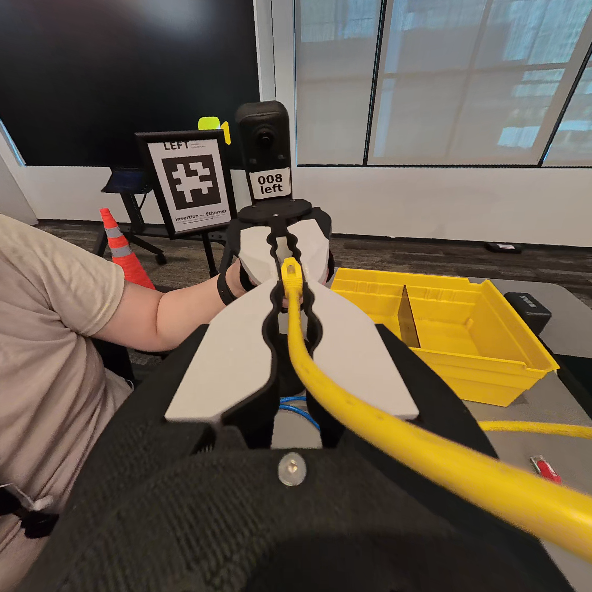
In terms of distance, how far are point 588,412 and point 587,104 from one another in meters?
3.101

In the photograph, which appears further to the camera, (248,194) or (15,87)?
(248,194)

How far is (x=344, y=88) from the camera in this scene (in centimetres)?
227.5

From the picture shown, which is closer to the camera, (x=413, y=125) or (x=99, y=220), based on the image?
(x=413, y=125)

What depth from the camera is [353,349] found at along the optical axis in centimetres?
8.4

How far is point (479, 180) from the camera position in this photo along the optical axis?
237.5cm

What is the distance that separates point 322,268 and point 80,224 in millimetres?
4738

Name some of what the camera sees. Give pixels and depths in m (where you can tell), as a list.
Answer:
- orange cone (125, 256): 1.614 m
- black box (528, 307): 0.461 m
- blue cable (295, 409)
- plug (289, 270): 0.149 m
- cord (384, 432)
- yellow divided bin (448, 336): 0.484 m

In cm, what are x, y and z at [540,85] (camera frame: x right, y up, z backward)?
(198.8, 171.4, -202.3)

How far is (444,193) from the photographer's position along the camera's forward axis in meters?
2.489

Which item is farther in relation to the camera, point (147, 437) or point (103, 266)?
point (103, 266)

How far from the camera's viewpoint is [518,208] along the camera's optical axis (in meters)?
2.423

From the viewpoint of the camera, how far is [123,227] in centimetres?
190.4

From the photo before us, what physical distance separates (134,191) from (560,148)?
342.7 centimetres

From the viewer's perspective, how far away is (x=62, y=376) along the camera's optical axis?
32.3cm

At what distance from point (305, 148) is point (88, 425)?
2835mm

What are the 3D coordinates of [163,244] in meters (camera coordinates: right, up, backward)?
(-1.551, 0.610, -2.917)

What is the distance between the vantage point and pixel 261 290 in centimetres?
11.6
